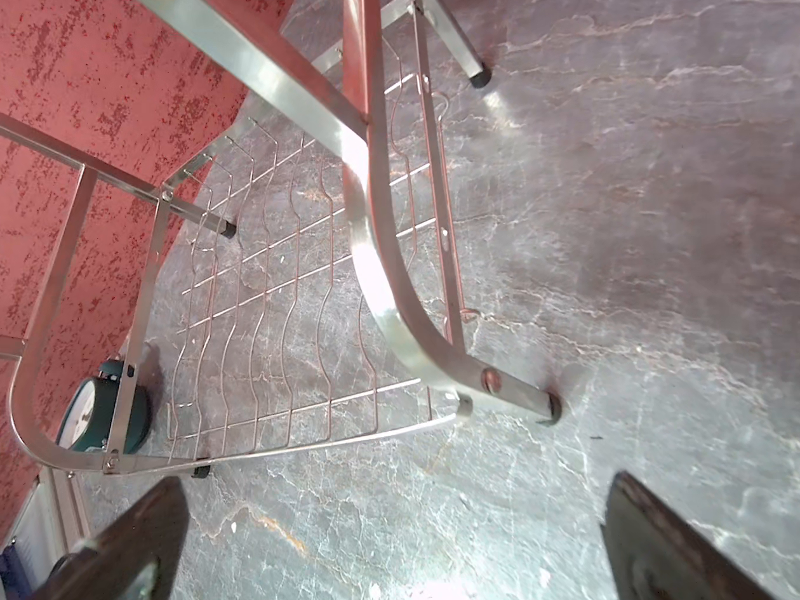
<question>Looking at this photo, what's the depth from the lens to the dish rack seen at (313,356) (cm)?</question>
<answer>34.4 centimeters</answer>
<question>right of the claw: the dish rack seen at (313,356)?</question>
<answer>no</answer>
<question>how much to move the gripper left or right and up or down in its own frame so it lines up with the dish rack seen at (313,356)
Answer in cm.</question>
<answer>left: 5.7 centimeters, down: 13.2 centimeters</answer>
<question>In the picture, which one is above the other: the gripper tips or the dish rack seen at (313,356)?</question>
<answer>the dish rack seen at (313,356)</answer>
